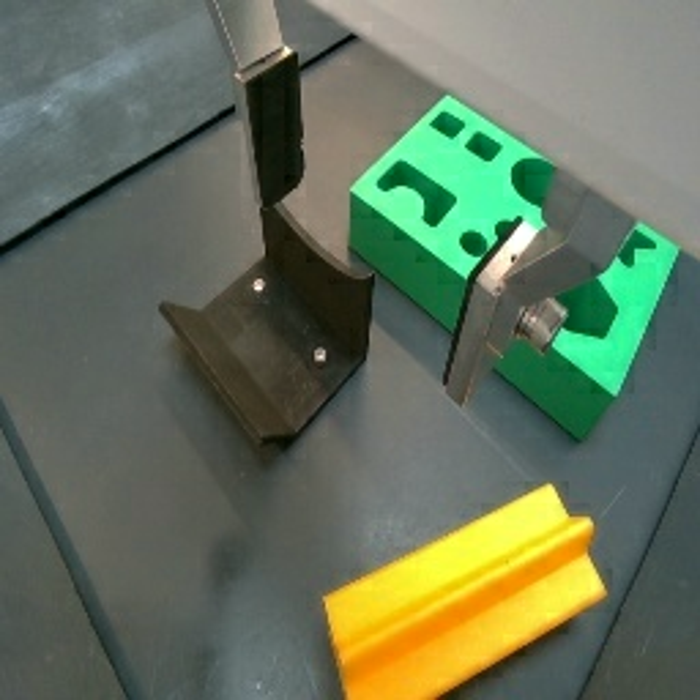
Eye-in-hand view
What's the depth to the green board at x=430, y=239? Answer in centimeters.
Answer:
33.5 cm
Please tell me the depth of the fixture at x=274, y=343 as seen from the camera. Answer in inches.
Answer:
13.4 in
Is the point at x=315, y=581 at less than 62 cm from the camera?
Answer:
yes
